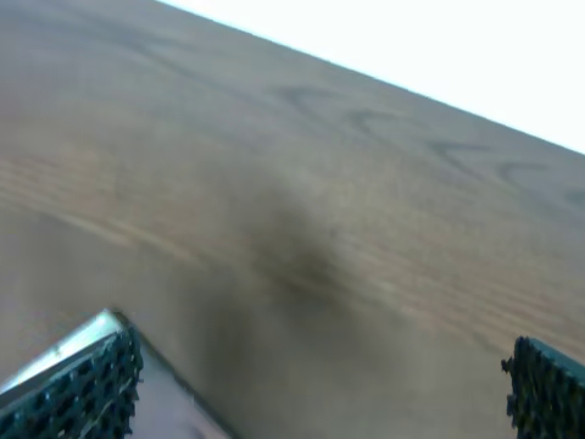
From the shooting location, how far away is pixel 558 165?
0.52m

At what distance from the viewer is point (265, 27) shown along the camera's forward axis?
529 millimetres

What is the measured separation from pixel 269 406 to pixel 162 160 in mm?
239

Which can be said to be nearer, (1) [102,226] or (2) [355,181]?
(1) [102,226]

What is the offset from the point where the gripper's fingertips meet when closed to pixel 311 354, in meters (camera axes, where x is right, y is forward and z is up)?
(0.006, 0.212, -0.071)

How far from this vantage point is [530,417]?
0.266ft

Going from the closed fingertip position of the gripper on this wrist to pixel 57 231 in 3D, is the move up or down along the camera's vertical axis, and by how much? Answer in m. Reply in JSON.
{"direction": "up", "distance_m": 0.025}

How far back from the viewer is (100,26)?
477 millimetres

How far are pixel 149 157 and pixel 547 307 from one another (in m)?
0.42

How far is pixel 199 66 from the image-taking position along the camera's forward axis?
1.558 ft

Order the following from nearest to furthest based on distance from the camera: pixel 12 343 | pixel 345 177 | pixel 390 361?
pixel 12 343 < pixel 390 361 < pixel 345 177

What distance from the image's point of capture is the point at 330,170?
0.42m

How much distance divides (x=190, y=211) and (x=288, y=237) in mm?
88

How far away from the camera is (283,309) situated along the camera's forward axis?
32.5 centimetres

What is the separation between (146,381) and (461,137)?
455 millimetres

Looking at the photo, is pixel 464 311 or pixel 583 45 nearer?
pixel 464 311

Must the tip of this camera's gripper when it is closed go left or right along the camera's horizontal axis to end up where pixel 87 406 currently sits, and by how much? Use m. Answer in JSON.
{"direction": "left", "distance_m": 0.048}

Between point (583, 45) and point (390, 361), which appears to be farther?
point (583, 45)

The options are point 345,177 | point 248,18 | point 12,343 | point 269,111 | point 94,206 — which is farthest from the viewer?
point 248,18

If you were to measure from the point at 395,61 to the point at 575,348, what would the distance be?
39.8 centimetres

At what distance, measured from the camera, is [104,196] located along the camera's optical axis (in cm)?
35.1

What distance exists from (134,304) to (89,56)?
292 mm

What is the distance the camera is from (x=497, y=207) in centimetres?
44.7

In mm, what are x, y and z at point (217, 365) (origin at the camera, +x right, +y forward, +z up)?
(-53, 291, -104)

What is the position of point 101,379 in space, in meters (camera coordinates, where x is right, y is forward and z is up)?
(-0.038, 0.084, -0.033)

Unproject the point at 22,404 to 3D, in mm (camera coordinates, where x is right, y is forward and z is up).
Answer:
(-44, 69, -30)

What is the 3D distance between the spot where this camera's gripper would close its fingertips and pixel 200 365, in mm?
219
